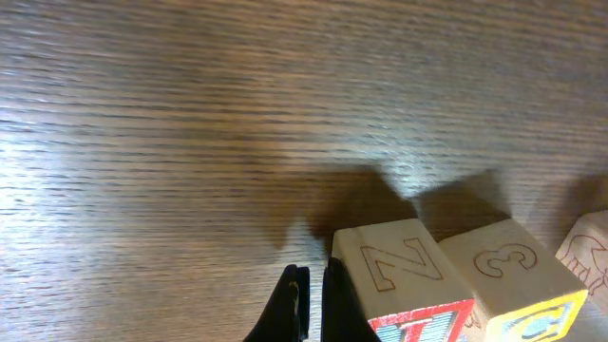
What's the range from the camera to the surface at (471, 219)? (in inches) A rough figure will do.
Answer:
4
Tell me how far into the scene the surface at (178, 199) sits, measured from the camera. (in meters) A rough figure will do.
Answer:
0.08
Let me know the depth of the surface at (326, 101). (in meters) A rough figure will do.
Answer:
0.07
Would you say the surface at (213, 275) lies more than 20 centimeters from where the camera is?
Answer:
No
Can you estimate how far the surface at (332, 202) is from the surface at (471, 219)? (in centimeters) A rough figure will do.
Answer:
5
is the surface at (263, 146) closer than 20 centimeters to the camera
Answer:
Yes
